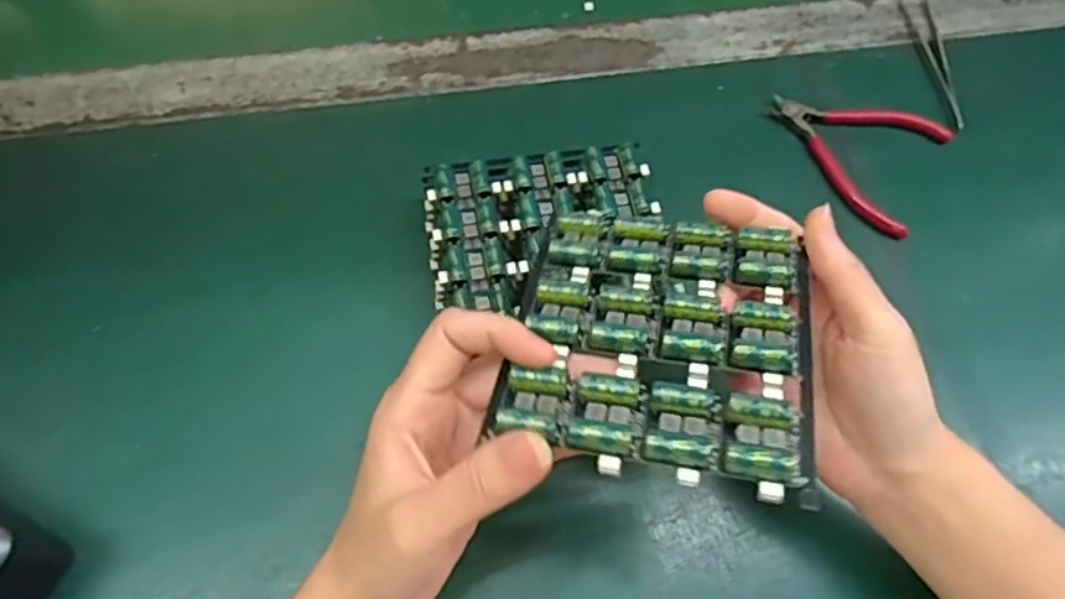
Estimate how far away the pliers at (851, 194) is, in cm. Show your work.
Opposite edges: (775, 94), (905, 238)
Actual size across the view ≈ 12.4 cm
Apparent size = √((905 - 775)² + (238 - 94)²) = 194 px
Focal length ≈ 710 px
Depth = focal length × actual size / apparent size = 710 × 12.4 / 194 = 45.4 cm
